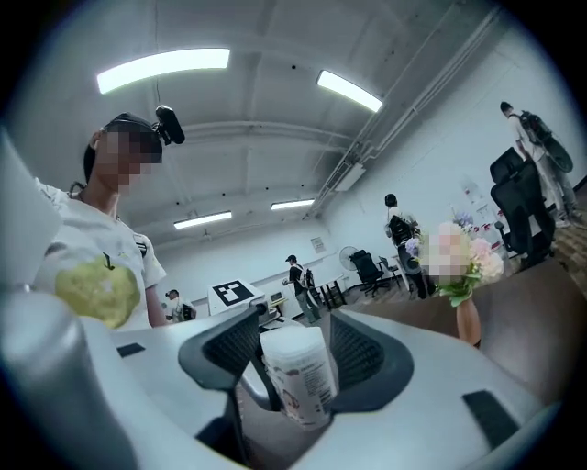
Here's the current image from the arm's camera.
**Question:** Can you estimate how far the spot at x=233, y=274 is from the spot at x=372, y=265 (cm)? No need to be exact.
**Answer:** 352 cm

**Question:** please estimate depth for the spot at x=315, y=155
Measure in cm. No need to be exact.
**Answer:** 282 cm

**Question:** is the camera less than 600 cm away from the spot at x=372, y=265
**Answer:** yep

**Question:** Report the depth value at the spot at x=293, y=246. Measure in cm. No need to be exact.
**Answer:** 432 cm

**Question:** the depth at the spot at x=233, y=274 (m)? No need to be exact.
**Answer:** 3.46 m

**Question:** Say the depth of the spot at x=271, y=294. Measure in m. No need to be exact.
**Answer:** 3.54 m

